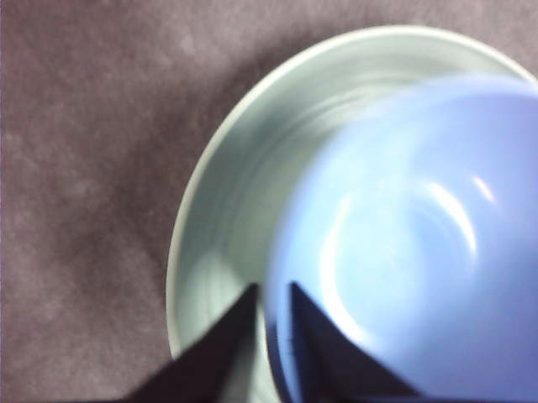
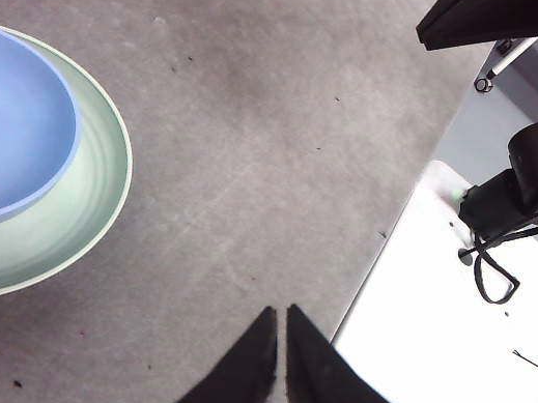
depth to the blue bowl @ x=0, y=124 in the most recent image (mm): 311
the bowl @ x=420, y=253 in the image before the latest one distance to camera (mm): 153
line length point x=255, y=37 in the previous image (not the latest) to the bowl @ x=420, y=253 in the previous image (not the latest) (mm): 112
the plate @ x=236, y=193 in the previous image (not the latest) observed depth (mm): 152
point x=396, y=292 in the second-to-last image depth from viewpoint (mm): 152
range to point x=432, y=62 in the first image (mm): 161
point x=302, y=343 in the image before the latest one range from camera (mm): 96
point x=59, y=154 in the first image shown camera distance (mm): 140
